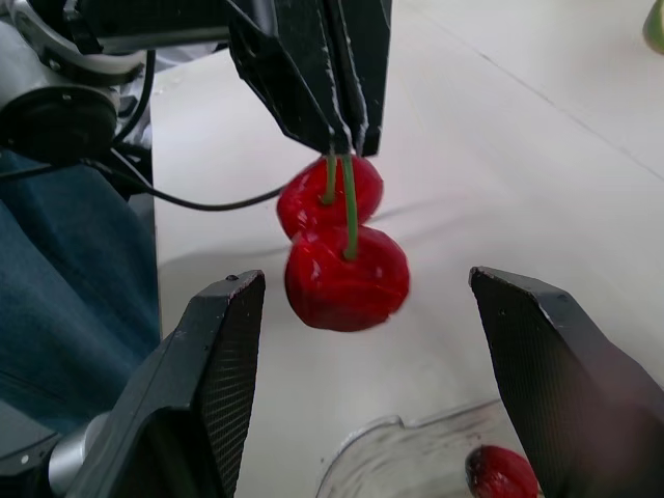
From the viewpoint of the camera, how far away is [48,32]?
214 mm

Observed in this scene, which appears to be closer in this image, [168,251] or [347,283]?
[347,283]

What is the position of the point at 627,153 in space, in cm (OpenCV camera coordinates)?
(23.4, -7.7, 32.0)

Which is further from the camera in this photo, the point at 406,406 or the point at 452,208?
the point at 452,208

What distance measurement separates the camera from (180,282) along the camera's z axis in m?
0.335

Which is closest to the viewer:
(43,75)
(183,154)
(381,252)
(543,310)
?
(543,310)

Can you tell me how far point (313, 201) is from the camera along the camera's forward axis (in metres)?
0.103

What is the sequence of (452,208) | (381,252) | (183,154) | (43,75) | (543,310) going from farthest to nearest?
1. (183,154)
2. (452,208)
3. (43,75)
4. (381,252)
5. (543,310)

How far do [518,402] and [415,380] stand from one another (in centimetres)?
16.7

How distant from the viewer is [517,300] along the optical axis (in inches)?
3.18

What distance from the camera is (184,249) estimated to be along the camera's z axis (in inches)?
14.14

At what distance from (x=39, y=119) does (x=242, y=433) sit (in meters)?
0.246

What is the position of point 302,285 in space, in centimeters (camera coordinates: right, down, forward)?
(-0.6, 0.8, 8.9)

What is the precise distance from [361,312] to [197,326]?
3.6 centimetres

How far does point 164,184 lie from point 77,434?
0.252 metres

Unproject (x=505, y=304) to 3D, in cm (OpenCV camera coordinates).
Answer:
(3.7, 1.2, 8.7)

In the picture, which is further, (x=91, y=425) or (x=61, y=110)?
(x=91, y=425)

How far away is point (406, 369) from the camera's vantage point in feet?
0.802

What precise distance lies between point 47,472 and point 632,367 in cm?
43.4

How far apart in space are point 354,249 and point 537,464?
0.053 meters

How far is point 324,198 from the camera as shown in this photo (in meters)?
0.102

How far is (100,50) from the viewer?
0.116m

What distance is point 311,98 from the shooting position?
0.080 m
